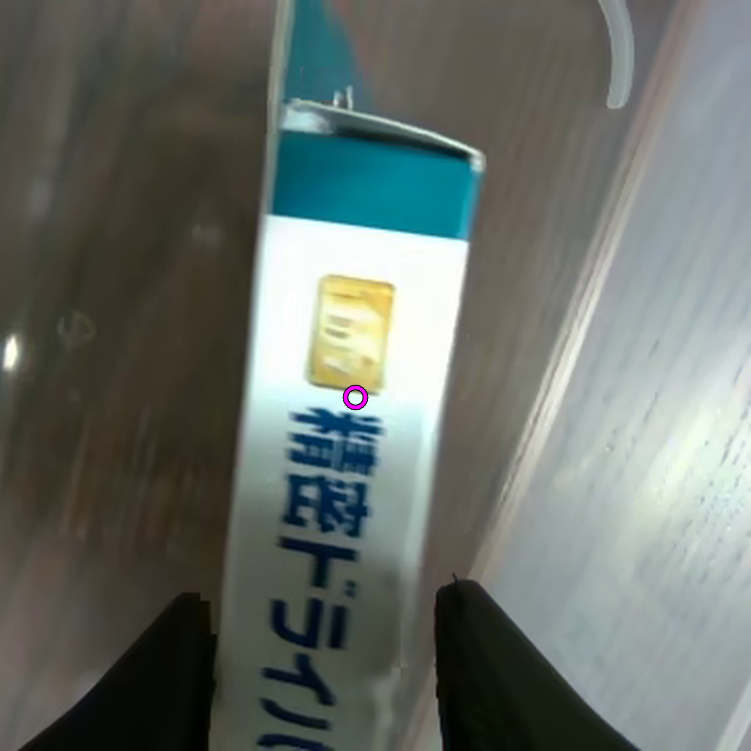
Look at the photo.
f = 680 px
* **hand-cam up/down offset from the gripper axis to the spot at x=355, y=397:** 3.4 cm up
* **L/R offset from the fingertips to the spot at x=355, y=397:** 0.3 cm to the right
